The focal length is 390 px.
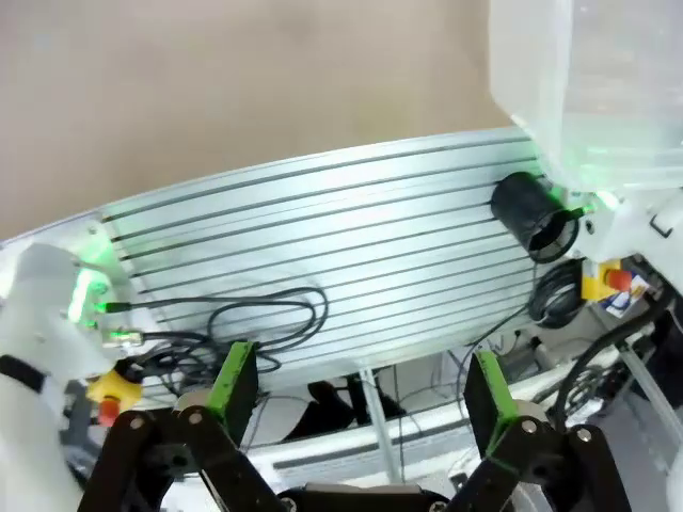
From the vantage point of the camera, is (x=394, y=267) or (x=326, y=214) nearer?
(x=326, y=214)

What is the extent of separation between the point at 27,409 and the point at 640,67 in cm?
66.0

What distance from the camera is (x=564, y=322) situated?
66.9cm

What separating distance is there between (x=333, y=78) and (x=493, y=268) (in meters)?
0.453

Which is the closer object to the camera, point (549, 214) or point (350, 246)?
point (549, 214)

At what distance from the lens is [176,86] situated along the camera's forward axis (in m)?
0.208

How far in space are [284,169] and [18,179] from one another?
27.9 centimetres

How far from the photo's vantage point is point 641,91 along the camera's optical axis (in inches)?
10.23

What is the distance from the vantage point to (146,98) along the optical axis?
208 millimetres

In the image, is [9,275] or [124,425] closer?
[124,425]

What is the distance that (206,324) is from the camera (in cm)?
53.2

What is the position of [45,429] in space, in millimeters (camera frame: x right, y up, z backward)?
(-289, -164, -271)

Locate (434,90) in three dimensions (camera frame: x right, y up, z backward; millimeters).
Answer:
(64, 118, -242)

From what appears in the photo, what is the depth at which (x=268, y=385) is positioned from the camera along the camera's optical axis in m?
0.661

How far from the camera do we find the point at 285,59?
0.213m

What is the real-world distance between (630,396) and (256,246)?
9.750 feet

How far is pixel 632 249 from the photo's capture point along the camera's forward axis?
1.403 ft

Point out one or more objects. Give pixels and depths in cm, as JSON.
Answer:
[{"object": "metal rail", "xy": [319, 267], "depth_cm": 51.6}]
